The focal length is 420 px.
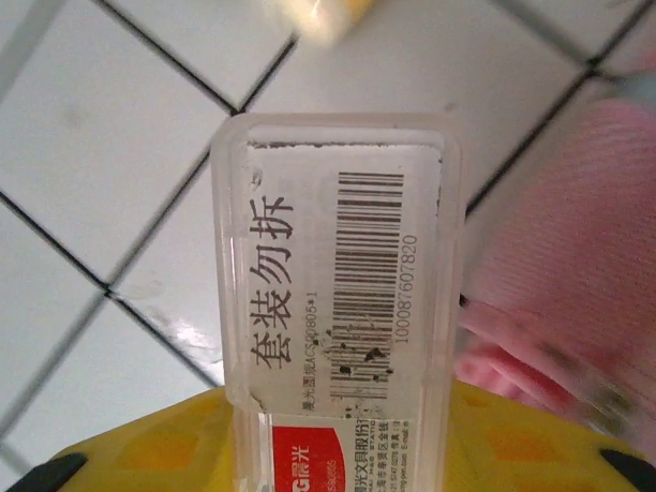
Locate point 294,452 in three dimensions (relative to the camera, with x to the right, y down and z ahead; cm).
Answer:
(-0.6, 3.7, 7.4)

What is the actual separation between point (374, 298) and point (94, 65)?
18.5cm

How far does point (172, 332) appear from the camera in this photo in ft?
0.623

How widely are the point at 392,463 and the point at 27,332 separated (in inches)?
7.86

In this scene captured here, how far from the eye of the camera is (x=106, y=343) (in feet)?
0.638

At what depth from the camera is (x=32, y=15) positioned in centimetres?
19.0

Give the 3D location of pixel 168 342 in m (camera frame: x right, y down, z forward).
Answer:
(-0.072, 0.044, 0.191)

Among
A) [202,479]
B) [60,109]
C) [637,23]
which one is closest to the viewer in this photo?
[202,479]

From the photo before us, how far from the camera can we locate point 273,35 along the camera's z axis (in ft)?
0.579

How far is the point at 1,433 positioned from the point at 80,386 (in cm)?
5.1

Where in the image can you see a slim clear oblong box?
(343, 280)

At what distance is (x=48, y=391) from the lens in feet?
0.656

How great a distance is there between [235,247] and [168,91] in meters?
0.143

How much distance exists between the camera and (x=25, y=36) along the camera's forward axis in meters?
0.191

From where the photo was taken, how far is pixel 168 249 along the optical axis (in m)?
0.188

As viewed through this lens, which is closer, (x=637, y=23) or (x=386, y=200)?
(x=386, y=200)

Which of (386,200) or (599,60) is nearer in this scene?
(386,200)

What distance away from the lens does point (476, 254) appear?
0.171 meters
